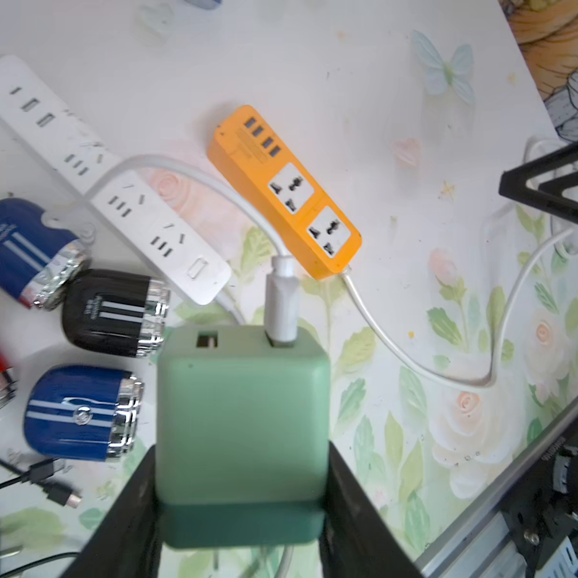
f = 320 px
Input: For the orange power strip to reach the green adapter, which depth direction relative to the camera is needed: farther or closer?
Output: Closer.
Input: Looking from the green adapter in the image, is the orange power strip up or down?
Output: Up.
Input: With the gripper fingers opening to 3 cm, is the orange power strip narrow enough to fit between them? True or false?
Output: False.
